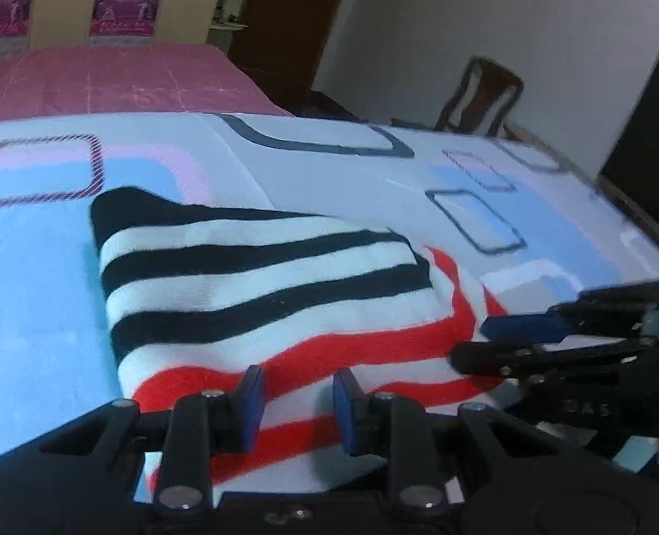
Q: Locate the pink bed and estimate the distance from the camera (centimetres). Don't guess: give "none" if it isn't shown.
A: x=93, y=82, 96 centimetres
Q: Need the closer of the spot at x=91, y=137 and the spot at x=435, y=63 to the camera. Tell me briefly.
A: Closer: the spot at x=91, y=137
